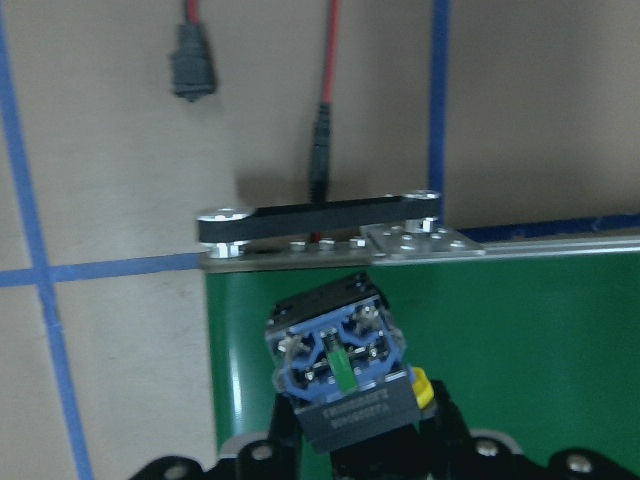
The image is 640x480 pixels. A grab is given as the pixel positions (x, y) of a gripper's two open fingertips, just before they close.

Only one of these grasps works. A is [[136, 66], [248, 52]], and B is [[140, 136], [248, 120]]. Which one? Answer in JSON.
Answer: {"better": "A", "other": "misses"}

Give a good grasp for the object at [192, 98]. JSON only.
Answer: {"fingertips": [[153, 61], [233, 61]]}

